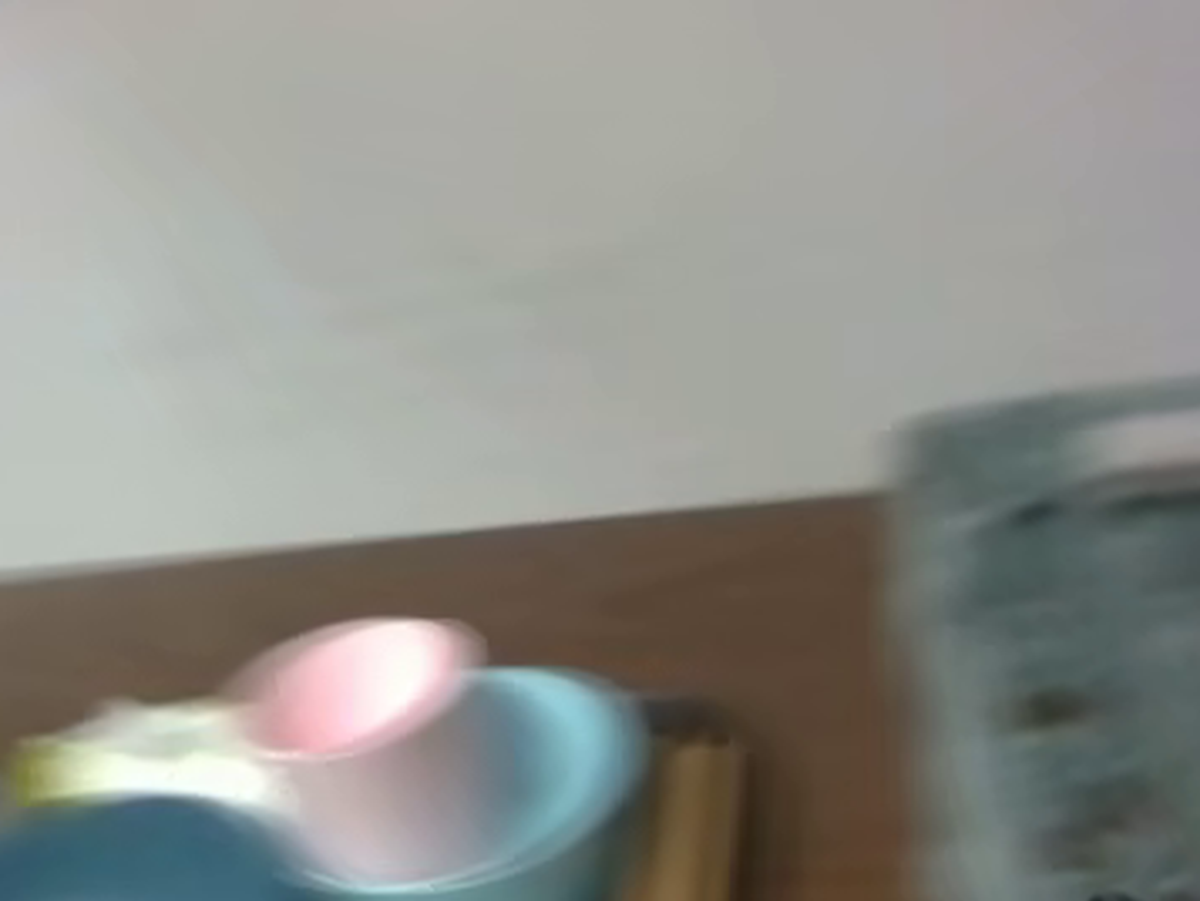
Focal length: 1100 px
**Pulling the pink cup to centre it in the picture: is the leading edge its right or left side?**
Right.

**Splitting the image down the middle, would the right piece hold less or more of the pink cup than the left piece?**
Less.

